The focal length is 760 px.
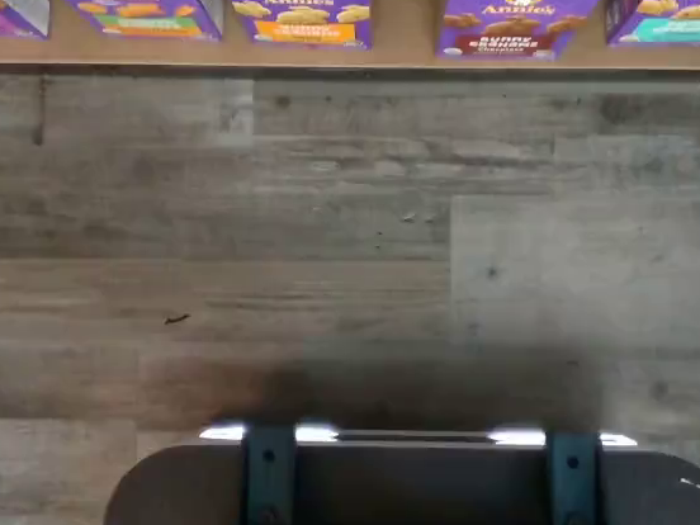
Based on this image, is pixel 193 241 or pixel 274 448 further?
pixel 193 241

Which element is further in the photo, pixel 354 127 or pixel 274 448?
pixel 354 127

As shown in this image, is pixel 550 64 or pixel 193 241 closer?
pixel 550 64

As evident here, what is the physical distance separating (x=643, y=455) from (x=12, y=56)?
0.813 m

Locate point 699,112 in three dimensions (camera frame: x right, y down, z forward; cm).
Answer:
(42.5, -18.2, 94.2)

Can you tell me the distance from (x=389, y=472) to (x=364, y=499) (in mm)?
29

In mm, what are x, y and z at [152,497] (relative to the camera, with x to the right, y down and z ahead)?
(-156, 186, 604)

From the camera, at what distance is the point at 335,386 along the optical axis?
944 millimetres

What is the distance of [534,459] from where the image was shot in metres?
0.599

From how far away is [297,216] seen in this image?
957 millimetres

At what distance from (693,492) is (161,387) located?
0.619m

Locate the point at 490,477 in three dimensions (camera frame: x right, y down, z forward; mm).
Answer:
(111, 169, 598)

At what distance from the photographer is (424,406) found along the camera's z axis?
3.078 ft

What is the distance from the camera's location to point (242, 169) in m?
0.963

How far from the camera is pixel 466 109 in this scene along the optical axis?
955 mm

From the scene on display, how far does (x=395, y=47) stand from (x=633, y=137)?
314mm

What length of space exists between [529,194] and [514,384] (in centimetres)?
23.5

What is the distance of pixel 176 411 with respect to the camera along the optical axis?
0.951 metres

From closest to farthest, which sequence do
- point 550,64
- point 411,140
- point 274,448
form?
point 274,448, point 550,64, point 411,140

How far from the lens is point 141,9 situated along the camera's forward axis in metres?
0.819

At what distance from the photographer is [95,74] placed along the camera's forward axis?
97.6cm

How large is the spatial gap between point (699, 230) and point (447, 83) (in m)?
0.356

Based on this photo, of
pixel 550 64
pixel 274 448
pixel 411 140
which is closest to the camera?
pixel 274 448
